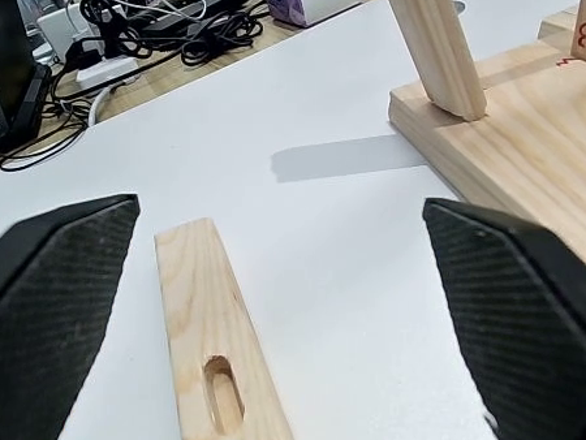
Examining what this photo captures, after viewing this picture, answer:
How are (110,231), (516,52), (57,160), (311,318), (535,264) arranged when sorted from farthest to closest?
(57,160), (516,52), (311,318), (110,231), (535,264)

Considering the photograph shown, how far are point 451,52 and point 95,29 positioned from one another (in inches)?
23.85

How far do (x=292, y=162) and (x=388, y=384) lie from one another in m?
0.179

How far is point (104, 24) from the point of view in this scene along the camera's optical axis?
0.580m

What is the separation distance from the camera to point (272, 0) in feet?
1.986

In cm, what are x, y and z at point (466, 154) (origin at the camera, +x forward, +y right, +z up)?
(21.2, 9.3, 3.6)

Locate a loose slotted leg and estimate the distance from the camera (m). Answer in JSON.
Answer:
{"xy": [220, 395], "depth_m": 0.158}

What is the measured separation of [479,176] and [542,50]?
0.138 metres

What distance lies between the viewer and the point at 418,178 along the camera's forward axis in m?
0.246

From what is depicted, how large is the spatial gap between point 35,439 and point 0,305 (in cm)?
2.3

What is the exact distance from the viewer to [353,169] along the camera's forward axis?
27.1 centimetres

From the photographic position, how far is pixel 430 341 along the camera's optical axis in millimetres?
170

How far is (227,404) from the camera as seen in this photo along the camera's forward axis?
15.5 centimetres

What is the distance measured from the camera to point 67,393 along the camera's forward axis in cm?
7.0

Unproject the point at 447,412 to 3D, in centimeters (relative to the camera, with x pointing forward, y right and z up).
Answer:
(15.1, 5.6, -7.0)

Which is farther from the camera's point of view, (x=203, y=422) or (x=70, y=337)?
(x=203, y=422)

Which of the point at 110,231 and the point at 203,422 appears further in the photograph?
the point at 203,422

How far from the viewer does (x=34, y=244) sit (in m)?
0.064
